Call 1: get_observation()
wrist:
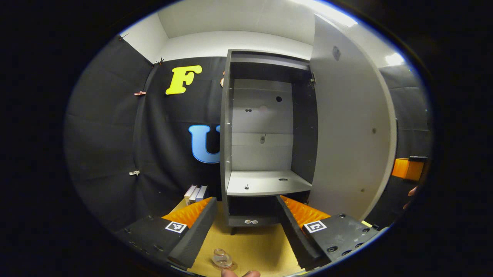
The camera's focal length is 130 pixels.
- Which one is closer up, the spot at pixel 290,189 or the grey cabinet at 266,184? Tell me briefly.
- Going with the spot at pixel 290,189.
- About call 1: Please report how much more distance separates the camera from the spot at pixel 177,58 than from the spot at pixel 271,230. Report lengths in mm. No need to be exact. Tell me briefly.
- 284 millimeters.
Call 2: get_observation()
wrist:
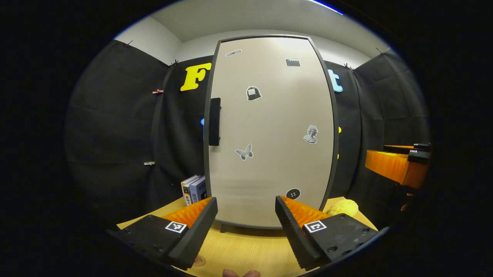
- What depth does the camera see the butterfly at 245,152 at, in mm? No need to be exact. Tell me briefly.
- About 338 millimeters from the camera.
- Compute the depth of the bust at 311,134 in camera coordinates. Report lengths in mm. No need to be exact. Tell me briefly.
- Somewhere near 295 millimeters.
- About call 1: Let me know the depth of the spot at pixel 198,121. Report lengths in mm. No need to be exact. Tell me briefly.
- Estimated at 828 millimeters.
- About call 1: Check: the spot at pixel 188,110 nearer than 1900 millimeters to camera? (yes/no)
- yes
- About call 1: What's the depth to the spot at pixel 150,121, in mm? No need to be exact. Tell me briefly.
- Roughly 764 millimeters from the viewpoint.
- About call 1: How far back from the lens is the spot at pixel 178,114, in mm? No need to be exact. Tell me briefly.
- The depth is 803 millimeters.
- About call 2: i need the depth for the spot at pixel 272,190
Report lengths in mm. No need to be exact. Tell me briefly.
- The camera is 326 millimeters from the spot at pixel 272,190.
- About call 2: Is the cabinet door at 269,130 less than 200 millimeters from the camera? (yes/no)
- no
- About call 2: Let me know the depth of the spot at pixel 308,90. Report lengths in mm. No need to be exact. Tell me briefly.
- Roughly 288 millimeters.
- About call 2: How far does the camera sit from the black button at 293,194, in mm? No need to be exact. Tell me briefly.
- 311 millimeters, roughly.
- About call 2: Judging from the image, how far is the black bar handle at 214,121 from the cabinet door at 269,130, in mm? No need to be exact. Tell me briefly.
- 152 millimeters or so.
